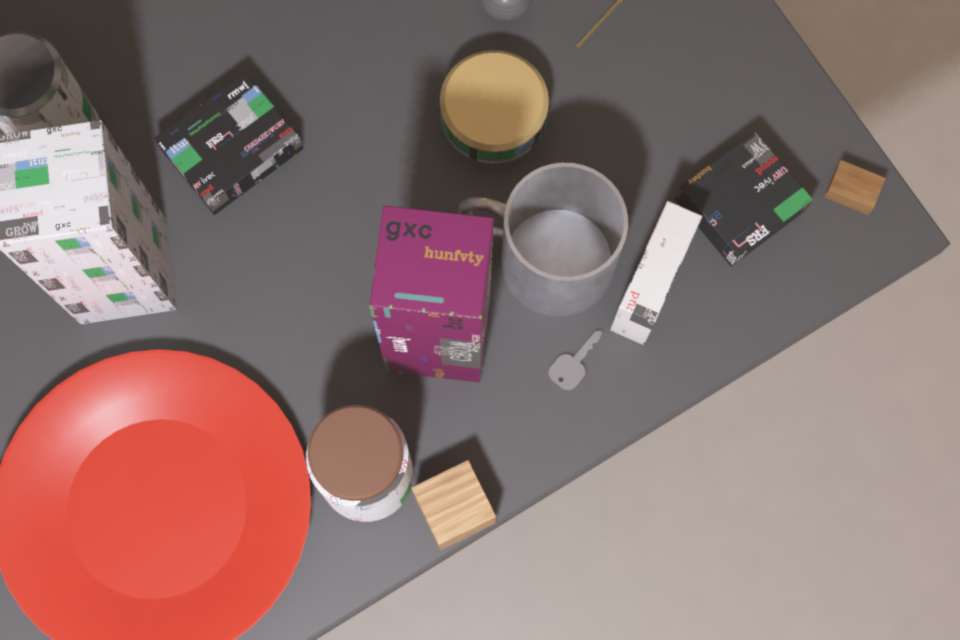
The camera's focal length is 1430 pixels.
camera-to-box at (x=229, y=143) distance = 111.1 centimeters.
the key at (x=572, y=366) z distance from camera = 109.5 centimeters.
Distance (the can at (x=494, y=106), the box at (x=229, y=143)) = 20.8 centimeters.
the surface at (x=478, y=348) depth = 98.4 centimeters.
